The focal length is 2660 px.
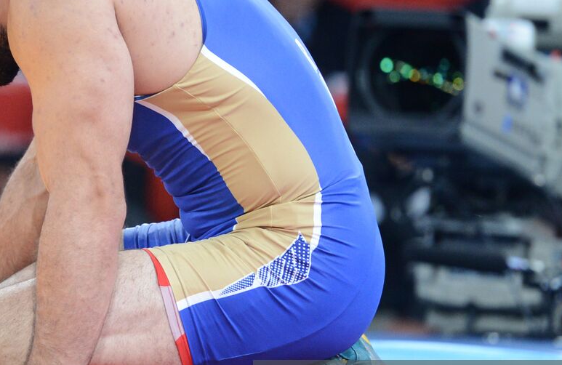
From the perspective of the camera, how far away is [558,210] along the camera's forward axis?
8594mm

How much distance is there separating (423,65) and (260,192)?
313 cm

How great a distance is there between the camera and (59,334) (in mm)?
4711

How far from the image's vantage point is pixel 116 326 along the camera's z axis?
4.96 metres

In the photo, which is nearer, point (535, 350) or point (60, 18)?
point (60, 18)

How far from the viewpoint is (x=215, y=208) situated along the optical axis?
5.30 meters

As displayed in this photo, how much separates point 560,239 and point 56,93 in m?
4.29

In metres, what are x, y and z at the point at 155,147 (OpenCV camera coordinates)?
(-0.25, -0.07, 5.23)

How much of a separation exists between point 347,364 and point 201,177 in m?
0.47

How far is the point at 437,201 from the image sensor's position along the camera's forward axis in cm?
868

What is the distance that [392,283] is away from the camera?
10.1 metres

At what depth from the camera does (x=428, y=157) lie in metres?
8.22

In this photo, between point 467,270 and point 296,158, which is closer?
point 296,158

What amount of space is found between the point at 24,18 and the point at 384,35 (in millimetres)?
3535

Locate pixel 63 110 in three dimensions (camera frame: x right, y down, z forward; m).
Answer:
(-0.38, -0.13, 4.65)

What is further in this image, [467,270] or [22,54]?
[467,270]

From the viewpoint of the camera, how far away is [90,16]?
4.69 meters

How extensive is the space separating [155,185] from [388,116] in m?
3.84

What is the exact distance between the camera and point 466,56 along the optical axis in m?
7.80

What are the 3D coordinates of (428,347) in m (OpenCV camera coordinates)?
(0.44, 0.50, 8.04)

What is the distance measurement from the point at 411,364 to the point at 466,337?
198 cm
